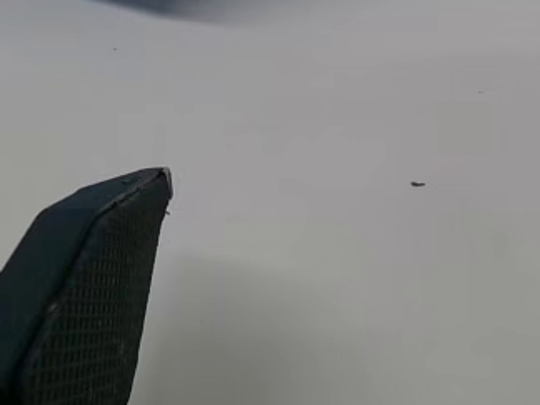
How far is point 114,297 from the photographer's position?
80 mm

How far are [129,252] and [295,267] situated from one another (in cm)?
4.6

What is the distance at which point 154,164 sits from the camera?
14.6 cm

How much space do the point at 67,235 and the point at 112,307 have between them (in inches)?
0.40

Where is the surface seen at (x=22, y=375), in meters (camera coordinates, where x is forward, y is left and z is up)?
(0.061, 0.022, -0.015)

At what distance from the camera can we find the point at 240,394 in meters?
0.105

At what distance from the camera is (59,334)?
66 mm

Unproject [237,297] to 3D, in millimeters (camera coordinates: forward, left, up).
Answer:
(117, 5, -16)

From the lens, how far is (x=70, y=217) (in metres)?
0.079

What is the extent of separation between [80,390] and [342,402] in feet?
0.163

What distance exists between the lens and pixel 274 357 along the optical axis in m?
0.111

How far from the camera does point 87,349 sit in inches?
2.86

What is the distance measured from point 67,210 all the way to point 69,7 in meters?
0.138

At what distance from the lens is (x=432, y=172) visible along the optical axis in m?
0.142

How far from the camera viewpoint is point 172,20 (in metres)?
0.193

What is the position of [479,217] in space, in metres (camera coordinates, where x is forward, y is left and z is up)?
(0.132, -0.043, -0.003)

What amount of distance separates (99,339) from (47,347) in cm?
1.1
